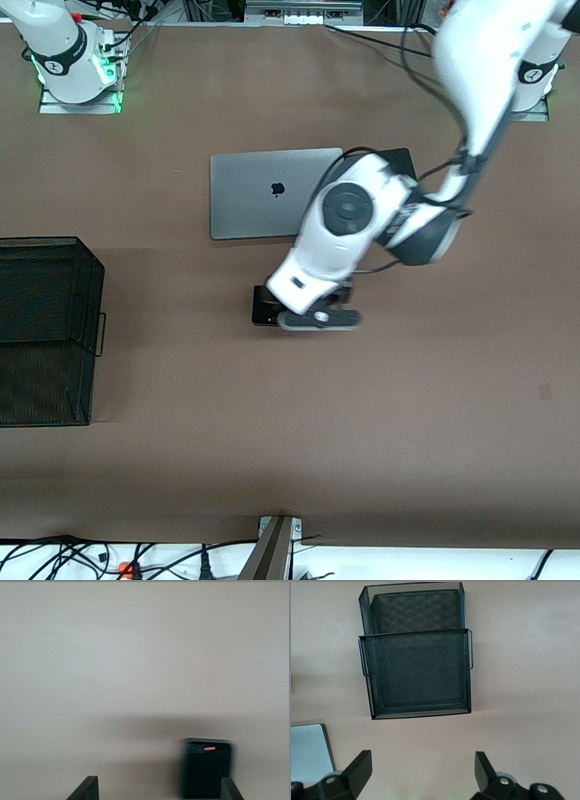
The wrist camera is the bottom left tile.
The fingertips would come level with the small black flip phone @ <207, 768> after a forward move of 10.3cm.
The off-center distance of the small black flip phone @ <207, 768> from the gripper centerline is 5.4cm right.
